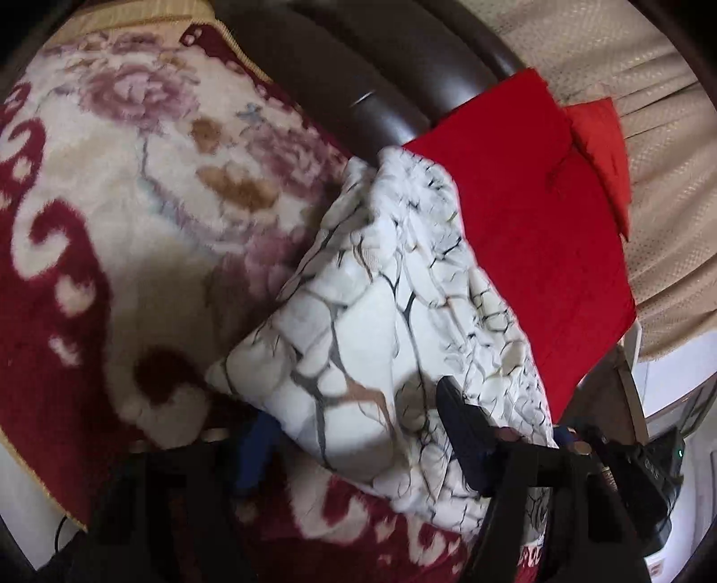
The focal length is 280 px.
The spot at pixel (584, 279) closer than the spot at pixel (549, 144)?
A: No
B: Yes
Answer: A
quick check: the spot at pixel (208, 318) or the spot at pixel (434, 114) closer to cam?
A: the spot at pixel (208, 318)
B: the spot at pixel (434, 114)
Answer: A
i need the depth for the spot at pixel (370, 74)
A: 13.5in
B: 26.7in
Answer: A
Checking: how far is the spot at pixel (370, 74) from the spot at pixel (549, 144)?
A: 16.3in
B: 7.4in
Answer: A
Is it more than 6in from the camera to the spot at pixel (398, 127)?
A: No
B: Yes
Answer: B
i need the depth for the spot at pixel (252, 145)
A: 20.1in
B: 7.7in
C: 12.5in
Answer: B
